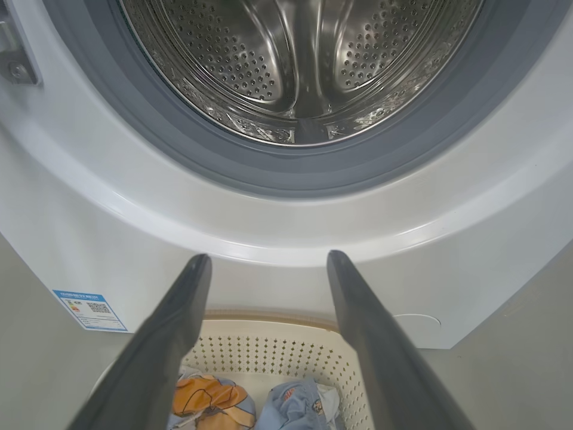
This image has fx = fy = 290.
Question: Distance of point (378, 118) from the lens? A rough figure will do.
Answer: The z-distance from the camera to point (378, 118) is 26 cm.

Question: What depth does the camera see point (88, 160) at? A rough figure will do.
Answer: Measured from the camera, point (88, 160) is 24 cm away.

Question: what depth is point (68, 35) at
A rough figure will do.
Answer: In this image, the depth of point (68, 35) is roughly 17 cm.

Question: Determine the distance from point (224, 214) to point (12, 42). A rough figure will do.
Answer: A straight line from point (224, 214) to point (12, 42) would be 20 cm long.

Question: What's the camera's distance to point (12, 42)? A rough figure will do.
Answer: Measured from the camera, point (12, 42) is 17 cm away.

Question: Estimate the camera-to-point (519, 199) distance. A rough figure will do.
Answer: The range from the camera to point (519, 199) is 26 cm.

